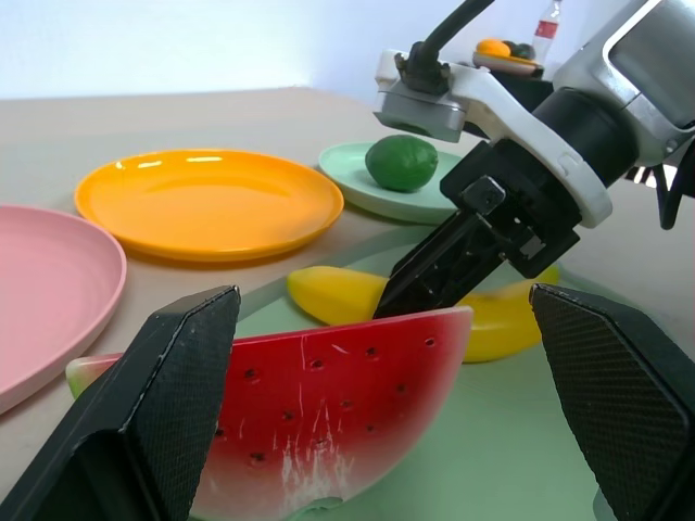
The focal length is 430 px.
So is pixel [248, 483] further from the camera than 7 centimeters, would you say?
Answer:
Yes.
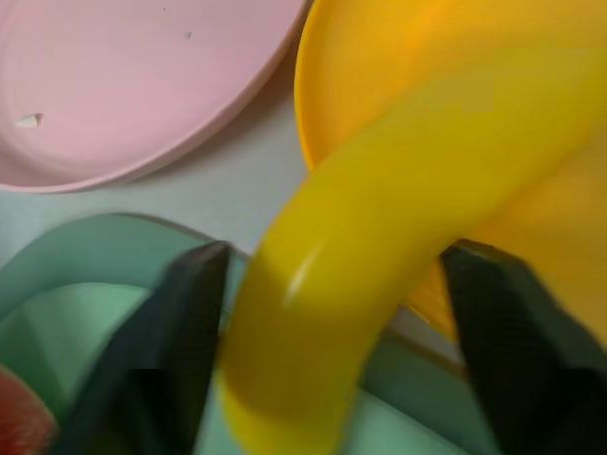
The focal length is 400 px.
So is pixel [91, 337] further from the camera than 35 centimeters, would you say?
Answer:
No.
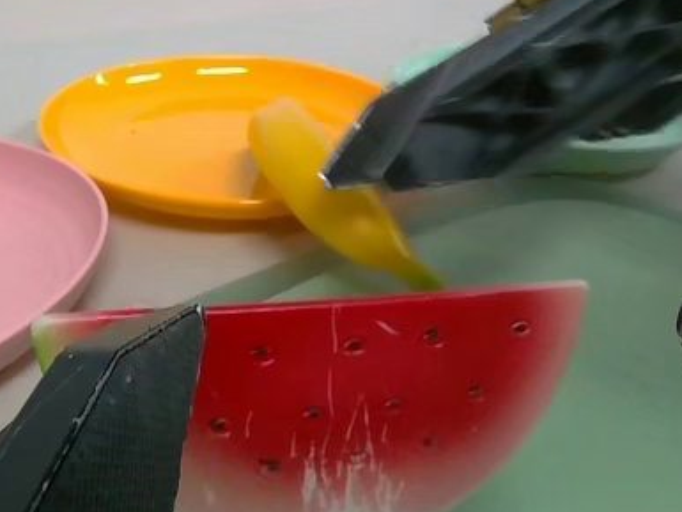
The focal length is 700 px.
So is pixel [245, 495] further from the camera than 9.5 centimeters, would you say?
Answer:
Yes.
